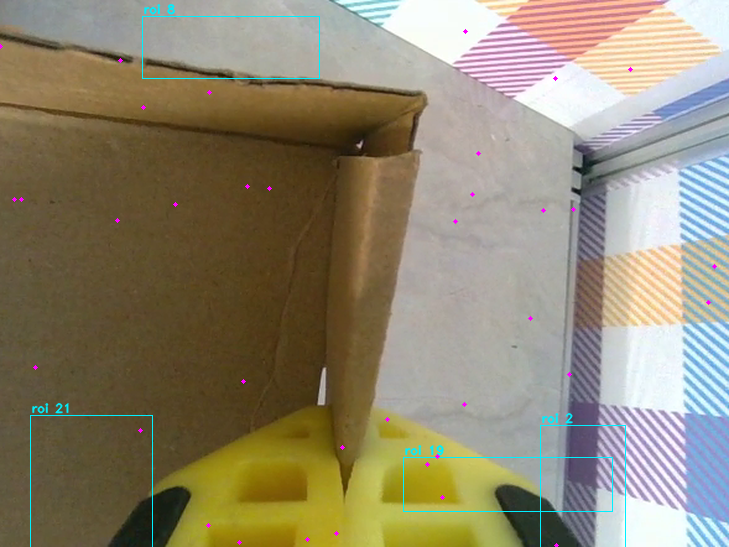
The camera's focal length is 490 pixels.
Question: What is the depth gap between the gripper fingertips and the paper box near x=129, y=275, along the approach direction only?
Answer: The paper box near x=129, y=275: 23 millimeters.

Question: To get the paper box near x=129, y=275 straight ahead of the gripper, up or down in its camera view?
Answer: Go up to aim at the paper box near x=129, y=275.

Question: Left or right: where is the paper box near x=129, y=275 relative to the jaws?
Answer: Should be left.

